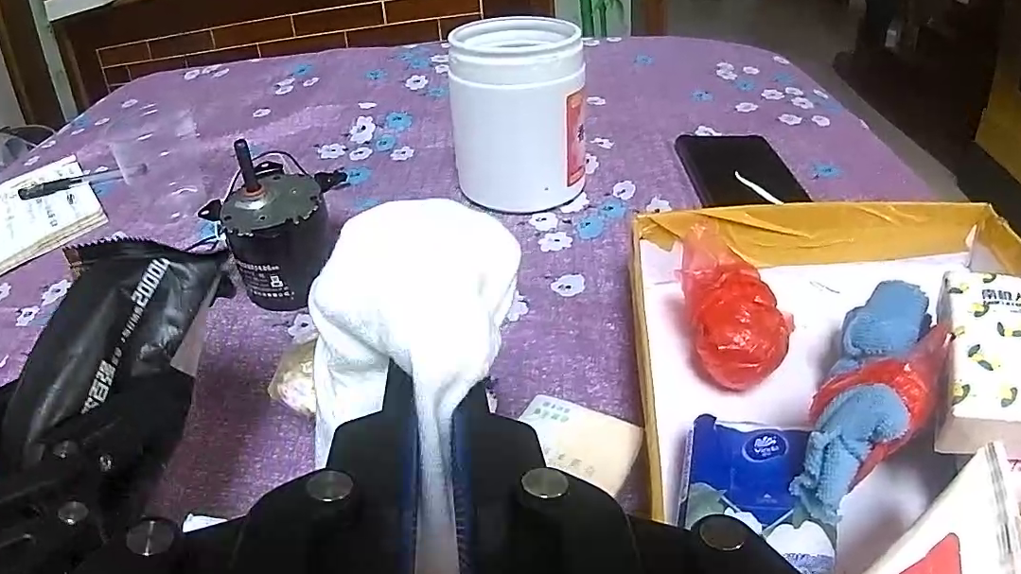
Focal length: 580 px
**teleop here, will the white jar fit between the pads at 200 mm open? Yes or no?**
yes

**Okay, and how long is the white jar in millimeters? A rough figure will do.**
125 mm

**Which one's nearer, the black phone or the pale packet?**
the pale packet

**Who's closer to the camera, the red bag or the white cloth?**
the white cloth

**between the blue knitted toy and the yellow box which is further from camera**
the yellow box

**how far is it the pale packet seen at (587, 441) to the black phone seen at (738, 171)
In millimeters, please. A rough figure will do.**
255 mm

